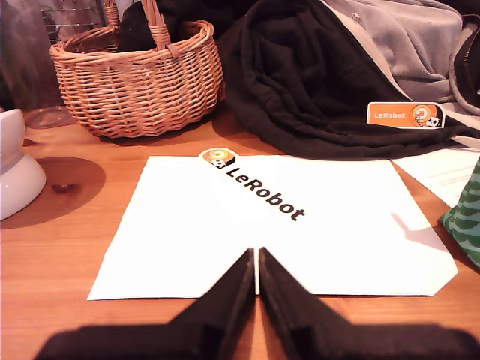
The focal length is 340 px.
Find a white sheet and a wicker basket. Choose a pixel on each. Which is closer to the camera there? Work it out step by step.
White sheet: pixel (269, 225), depth ~ 32.6 cm
Wicker basket: pixel (139, 75), depth ~ 40.5 cm
Depths: 32.6 < 40.5
Answer: white sheet
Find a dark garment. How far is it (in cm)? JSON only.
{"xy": [314, 82], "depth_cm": 46.6}
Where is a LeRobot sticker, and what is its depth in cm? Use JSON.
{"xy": [219, 158], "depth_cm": 42.6}
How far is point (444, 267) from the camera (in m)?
0.280
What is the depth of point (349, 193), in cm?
36.1
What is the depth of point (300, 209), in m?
0.343
